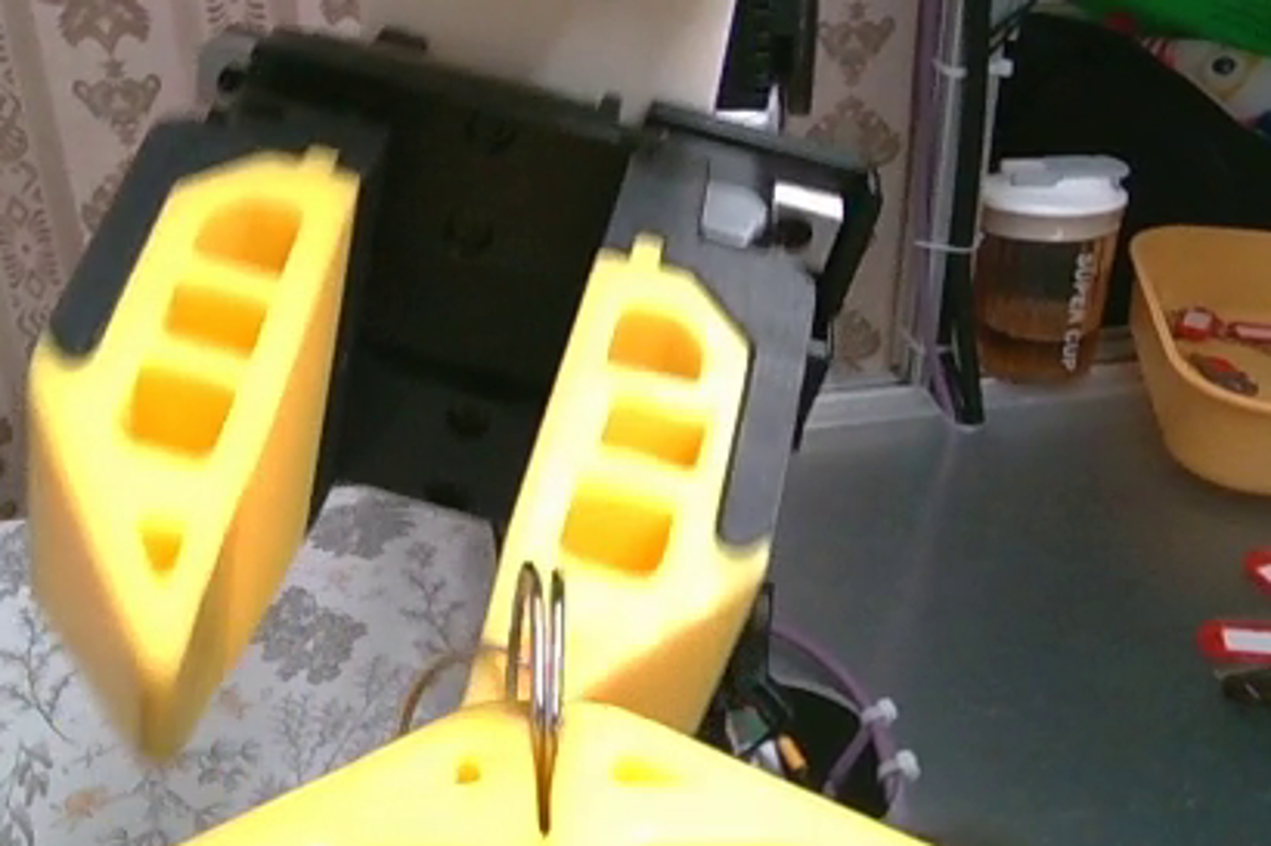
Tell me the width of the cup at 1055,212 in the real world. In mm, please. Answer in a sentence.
The real-world width of the cup at 1055,212 is close to 81 millimeters.

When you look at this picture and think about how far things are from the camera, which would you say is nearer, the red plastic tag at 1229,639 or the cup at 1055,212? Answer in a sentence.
In the comparison between the red plastic tag at 1229,639 and the cup at 1055,212, the closer to the camera is the red plastic tag.

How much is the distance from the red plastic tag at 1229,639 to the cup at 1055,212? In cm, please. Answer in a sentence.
Between the red plastic tag at 1229,639 and the cup at 1055,212, the distance is 27.8 centimeters.

